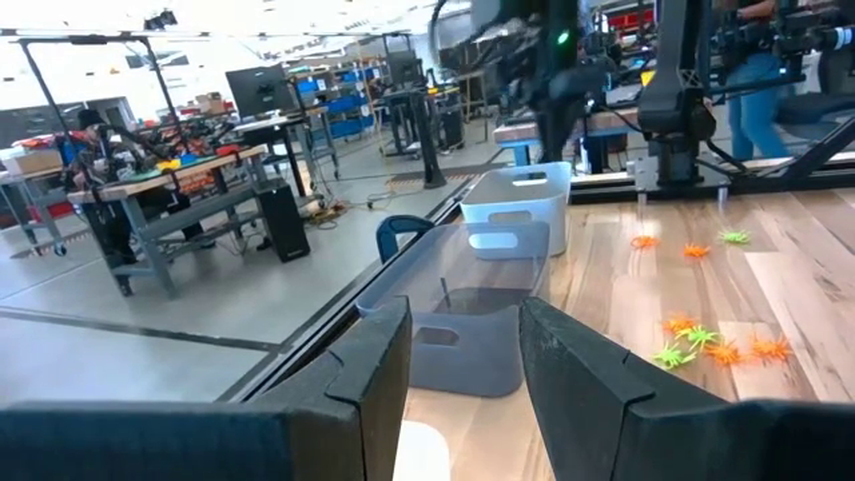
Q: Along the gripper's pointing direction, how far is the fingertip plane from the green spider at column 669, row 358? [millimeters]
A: 199 mm
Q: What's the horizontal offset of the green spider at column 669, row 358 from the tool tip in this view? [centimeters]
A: Right 18.2 cm
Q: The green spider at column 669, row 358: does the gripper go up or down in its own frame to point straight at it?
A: Down
